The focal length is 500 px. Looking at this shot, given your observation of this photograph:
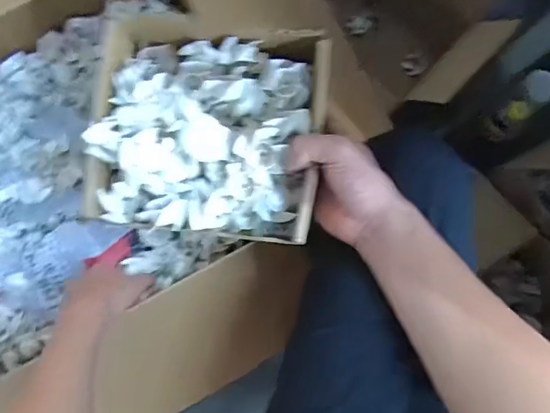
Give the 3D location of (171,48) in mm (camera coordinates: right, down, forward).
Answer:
(-99, -152, 488)

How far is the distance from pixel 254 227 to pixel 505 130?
2.061 ft

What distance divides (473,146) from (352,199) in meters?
0.622

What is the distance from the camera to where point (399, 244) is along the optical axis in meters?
0.397

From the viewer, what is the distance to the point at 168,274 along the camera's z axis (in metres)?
0.729

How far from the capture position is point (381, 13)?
3.393 ft

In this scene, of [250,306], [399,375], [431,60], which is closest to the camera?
[399,375]

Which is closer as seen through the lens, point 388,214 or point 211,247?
point 388,214

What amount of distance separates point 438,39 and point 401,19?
8.9 centimetres

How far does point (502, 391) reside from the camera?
12.77 inches

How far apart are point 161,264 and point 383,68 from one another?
63.6 centimetres

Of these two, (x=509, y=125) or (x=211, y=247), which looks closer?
(x=211, y=247)

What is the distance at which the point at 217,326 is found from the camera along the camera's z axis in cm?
66.2

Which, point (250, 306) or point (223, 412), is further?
point (223, 412)

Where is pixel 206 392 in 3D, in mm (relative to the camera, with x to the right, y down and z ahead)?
(-91, 247, 666)

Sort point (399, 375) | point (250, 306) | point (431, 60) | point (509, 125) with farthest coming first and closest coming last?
point (431, 60), point (509, 125), point (250, 306), point (399, 375)

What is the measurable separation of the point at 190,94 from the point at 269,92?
0.235 feet

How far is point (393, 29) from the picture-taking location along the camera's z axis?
3.376ft

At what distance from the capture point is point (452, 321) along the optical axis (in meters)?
0.361

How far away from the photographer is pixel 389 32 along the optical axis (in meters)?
1.037

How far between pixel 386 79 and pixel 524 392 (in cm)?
84.2

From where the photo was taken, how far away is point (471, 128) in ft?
3.050

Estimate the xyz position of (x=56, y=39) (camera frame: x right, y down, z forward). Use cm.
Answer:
(-30.7, -23.5, 71.9)
